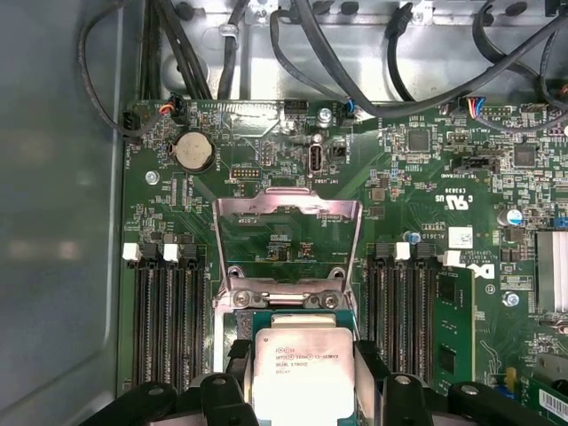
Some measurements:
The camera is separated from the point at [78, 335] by 15.8cm.
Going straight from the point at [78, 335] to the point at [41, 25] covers 12.8cm.
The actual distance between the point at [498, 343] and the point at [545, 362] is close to 2.8cm.
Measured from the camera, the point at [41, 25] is 12.8cm away.
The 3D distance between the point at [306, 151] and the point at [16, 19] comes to 13.1cm.
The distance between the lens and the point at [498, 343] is 18.6cm.
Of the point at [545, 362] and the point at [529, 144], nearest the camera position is the point at [545, 362].
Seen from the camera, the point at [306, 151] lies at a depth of 19.3cm.
